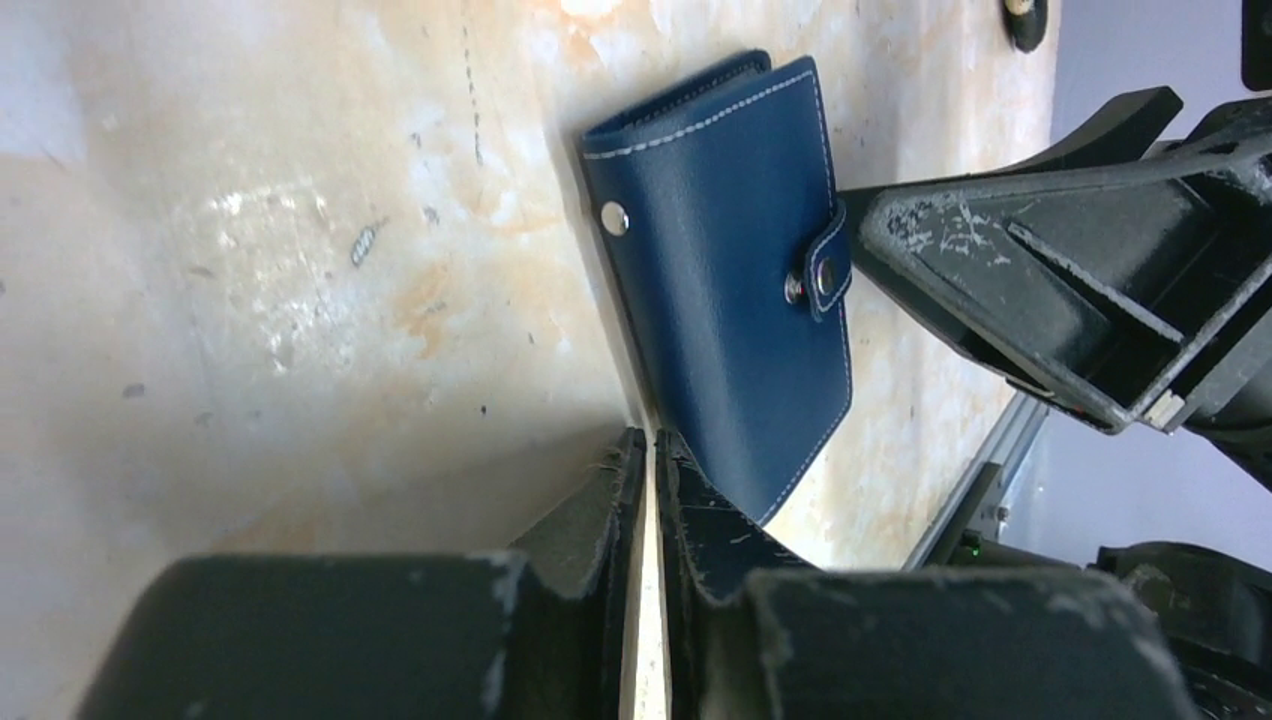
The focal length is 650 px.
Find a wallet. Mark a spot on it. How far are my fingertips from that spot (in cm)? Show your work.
Where the fingertips would meet: pixel (646, 444), depth ≈ 14.9 cm
Wallet: pixel (717, 209), depth ≈ 13.8 cm
Forward = object depth - fingertip depth = 13.8 - 14.9 = -1.1 cm
Right of the fingertips ≈ 1.5 cm
Down from the fingertips ≈ -5.1 cm
Distance = √(forward² + right² + down²) = √((-1.1)² + 1.5² + (-5.1)²) = 5.4 cm
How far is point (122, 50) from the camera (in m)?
0.07
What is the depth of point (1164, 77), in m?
0.47
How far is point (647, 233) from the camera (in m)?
0.13
